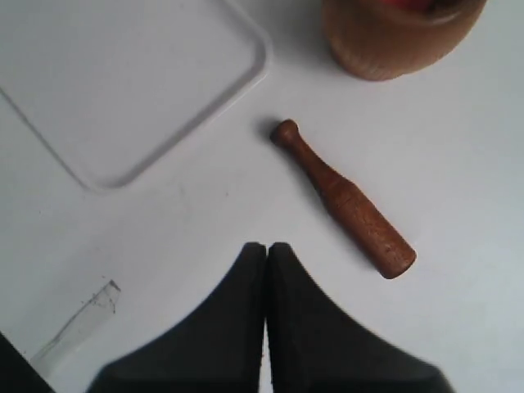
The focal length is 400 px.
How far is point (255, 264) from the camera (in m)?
0.100
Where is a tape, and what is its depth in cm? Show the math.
Pixel: (78, 326)
Edges: (37, 371), (119, 289)
Apparent size = √((119 - 37)² + (371 - 289)²) = 116 px
True size ≈ 9.2 cm
Depth = focal length · true size / apparent size = 400 · 9.2 / 116 = 31.7 cm
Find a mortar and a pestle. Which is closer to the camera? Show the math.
Mortar: pixel (399, 37), depth ≈ 23.6 cm
Pestle: pixel (344, 199), depth ≈ 29.6 cm
Depths: 23.6 < 29.6
Closer to the camera: mortar
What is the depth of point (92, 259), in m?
0.329
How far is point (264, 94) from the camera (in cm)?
33.4
